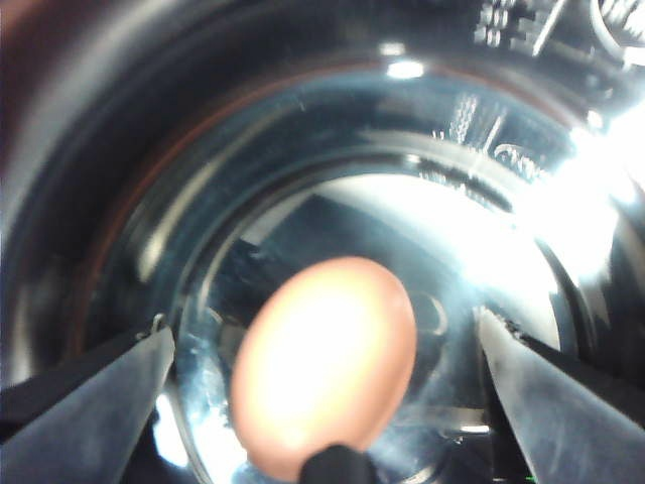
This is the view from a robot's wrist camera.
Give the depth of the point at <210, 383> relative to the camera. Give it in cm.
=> 15.1
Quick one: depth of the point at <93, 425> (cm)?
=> 8.8
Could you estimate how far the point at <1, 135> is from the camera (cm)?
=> 10.0
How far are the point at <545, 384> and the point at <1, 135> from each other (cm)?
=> 13.1
